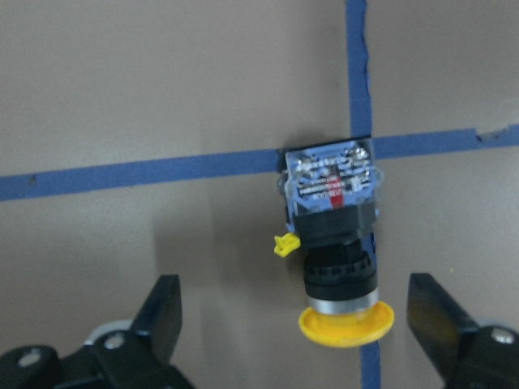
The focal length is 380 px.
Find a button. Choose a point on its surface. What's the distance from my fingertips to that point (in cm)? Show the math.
Where the fingertips would meet: at (293, 285), depth ≈ 15.9 cm
Button: at (332, 235), depth ≈ 14.3 cm
Forward = object depth − fingertip depth = 14.3 − 15.9 = -1.6 cm
Right of the fingertips ≈ 1.4 cm
Down from the fingertips ≈ -2.3 cm
Distance = √(forward² + right² + down²) = √((-1.6)² + 1.4² + (-2.3)²) = 3.1 cm
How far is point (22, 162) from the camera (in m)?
0.15
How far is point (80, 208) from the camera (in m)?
0.16
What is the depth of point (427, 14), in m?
0.16
